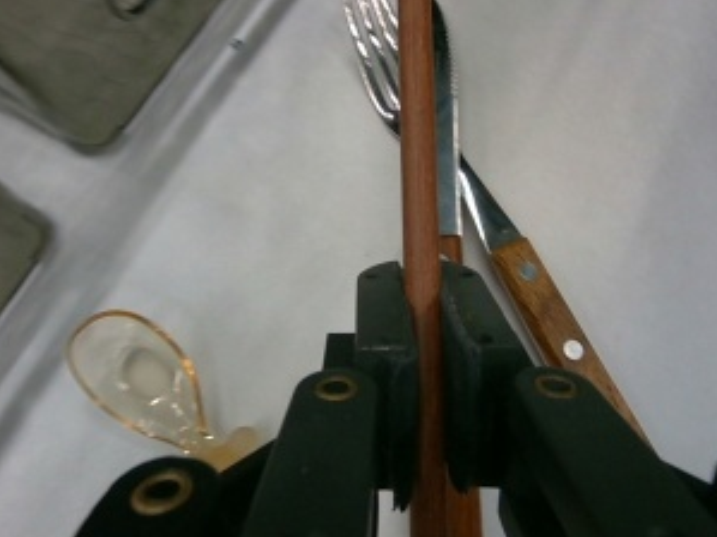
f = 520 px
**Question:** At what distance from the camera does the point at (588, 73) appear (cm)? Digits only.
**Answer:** 19.8

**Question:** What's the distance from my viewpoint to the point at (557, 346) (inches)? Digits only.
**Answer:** 6.0

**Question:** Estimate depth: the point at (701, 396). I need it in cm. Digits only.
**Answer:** 16.0

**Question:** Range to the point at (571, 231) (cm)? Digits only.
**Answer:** 17.6

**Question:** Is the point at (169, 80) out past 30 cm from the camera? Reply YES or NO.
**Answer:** NO

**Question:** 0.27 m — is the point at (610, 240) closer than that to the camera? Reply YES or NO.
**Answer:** YES

